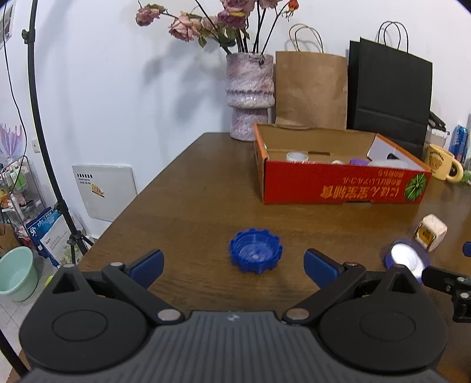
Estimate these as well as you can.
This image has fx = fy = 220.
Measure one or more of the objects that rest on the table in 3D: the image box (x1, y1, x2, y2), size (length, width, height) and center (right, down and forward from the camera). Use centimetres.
1. blue plastic gear: [229, 228, 283, 274], [5.3, 4.9, 2.3], [2.1, 6.5, 22.1] cm

